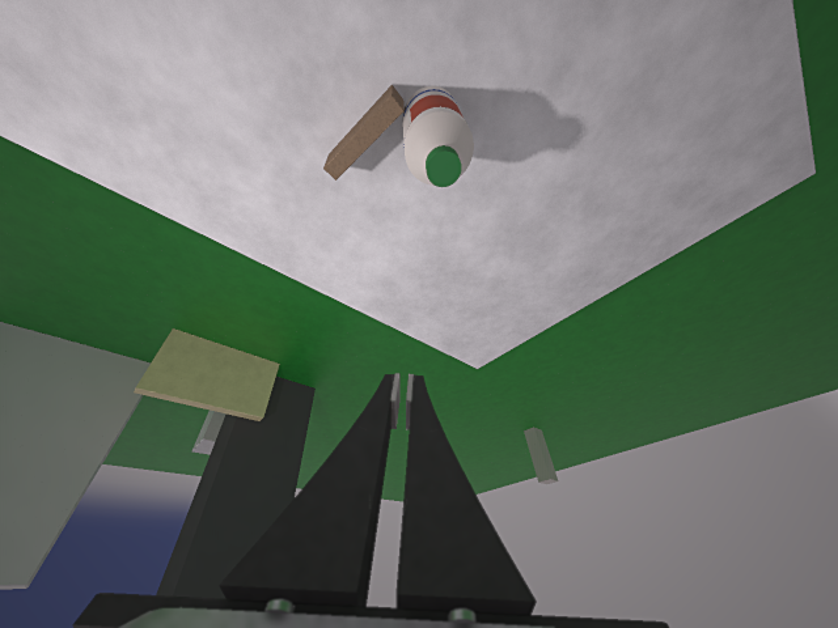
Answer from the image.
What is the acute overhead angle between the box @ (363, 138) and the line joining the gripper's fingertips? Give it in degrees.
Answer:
41
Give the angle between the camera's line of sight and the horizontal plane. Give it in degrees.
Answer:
42
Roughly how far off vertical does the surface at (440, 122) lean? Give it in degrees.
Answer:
36
